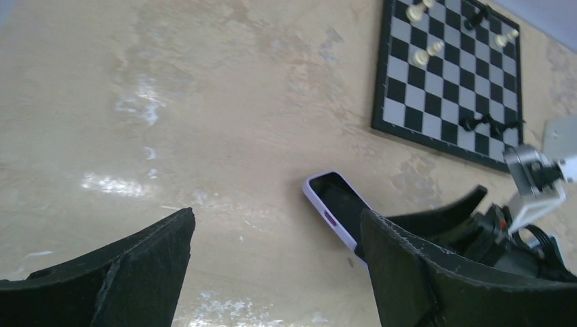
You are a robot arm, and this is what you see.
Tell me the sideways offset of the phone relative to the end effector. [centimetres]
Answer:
For the phone: 5.7 cm right.
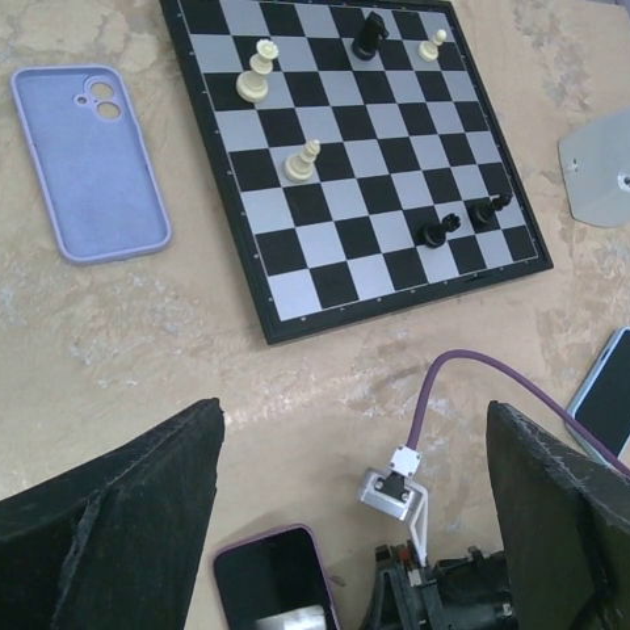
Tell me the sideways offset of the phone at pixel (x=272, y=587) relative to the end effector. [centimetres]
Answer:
For the phone at pixel (x=272, y=587): 7.0 cm left.
